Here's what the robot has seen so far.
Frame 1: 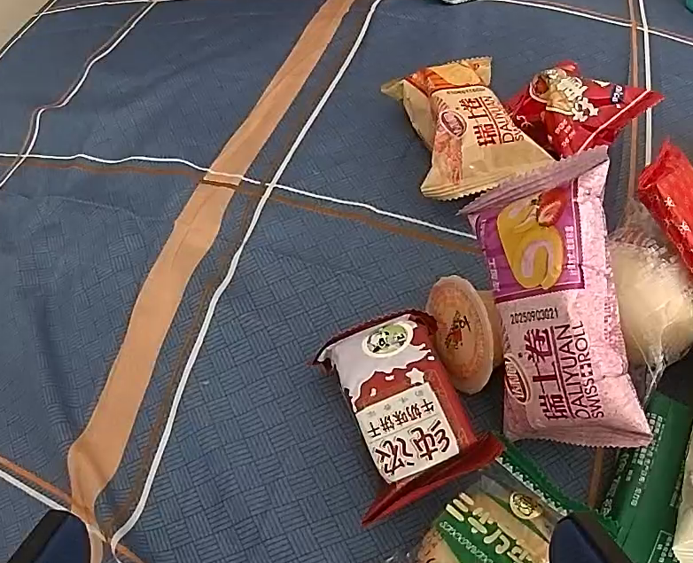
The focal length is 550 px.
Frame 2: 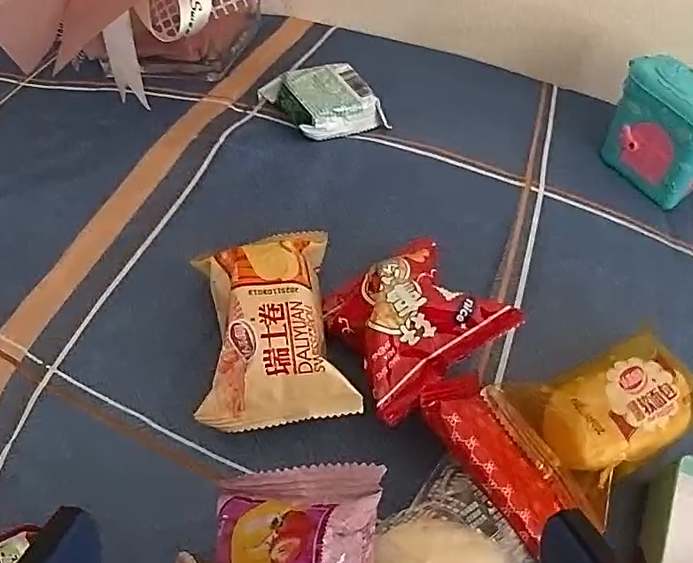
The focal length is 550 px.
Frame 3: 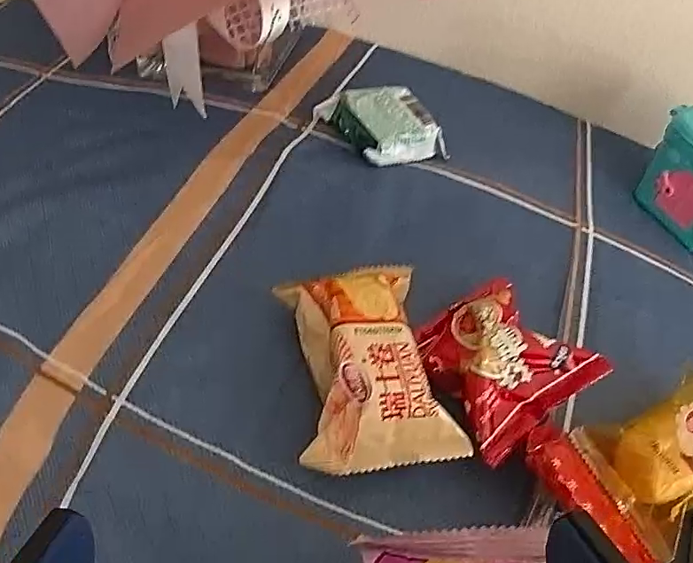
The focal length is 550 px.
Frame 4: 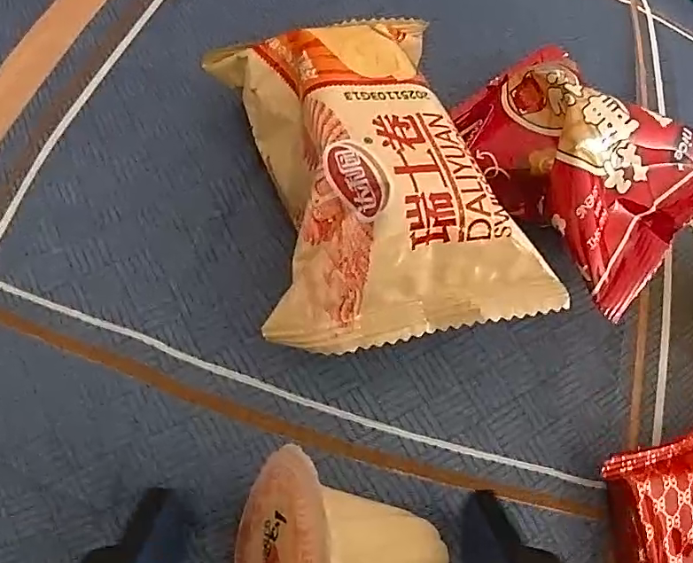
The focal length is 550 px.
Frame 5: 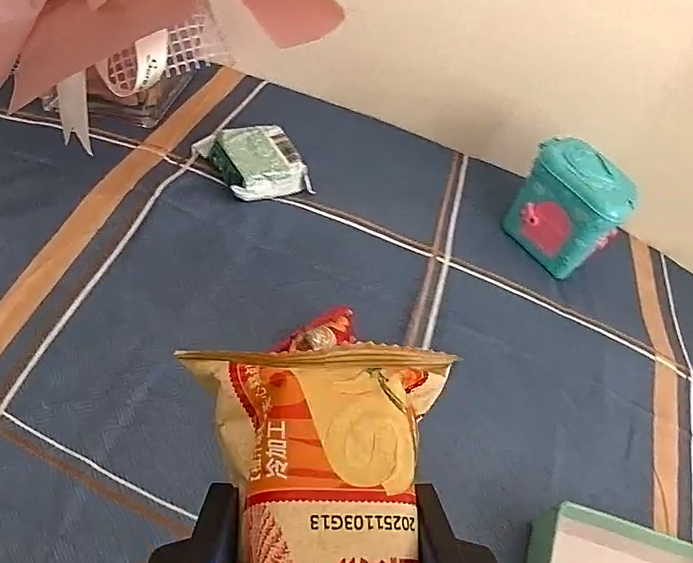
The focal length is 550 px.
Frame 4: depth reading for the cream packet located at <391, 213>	107 millimetres.
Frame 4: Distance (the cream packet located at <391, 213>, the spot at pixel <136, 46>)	122 millimetres.
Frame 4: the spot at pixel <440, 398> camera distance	131 millimetres.
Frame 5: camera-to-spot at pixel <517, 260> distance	416 millimetres.
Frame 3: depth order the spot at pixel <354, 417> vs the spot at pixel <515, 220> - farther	The spot at pixel <515, 220>.
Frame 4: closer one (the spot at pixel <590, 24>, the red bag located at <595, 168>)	The red bag located at <595, 168>.
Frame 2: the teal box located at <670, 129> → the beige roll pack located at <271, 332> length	292 millimetres.
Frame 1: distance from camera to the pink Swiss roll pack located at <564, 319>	169 millimetres.
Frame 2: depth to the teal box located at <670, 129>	307 millimetres.
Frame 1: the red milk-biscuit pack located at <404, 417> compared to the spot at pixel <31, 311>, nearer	The red milk-biscuit pack located at <404, 417>.
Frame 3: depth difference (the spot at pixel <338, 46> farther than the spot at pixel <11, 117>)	106 millimetres.
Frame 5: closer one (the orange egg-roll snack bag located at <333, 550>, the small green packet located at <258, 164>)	The orange egg-roll snack bag.
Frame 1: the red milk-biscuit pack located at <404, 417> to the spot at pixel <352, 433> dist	32 millimetres.
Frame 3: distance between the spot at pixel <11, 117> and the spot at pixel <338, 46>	275 millimetres.
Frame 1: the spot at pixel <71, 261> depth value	299 millimetres.
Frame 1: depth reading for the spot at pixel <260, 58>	370 millimetres.
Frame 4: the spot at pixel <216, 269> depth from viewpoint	136 millimetres.
